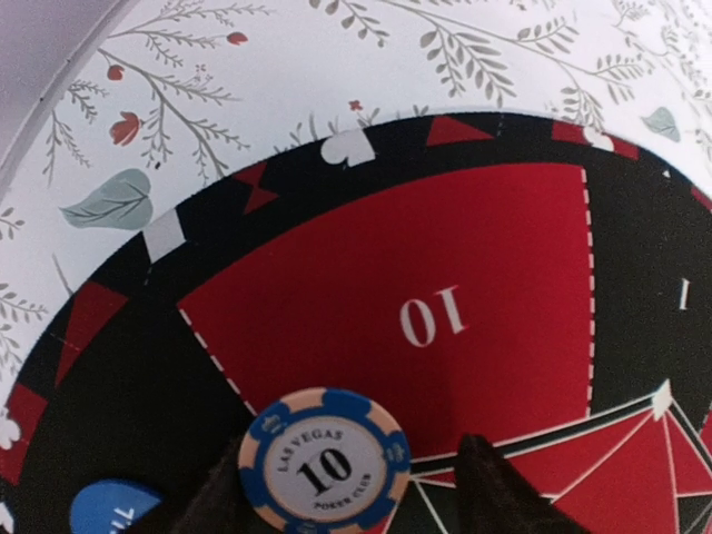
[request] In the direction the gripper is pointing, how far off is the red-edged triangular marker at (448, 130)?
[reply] about 5.5 centimeters
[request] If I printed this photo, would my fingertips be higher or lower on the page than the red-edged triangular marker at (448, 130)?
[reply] lower
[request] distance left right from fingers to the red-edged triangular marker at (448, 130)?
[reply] 2.9 centimeters to the right
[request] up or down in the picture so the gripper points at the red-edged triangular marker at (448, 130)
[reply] up
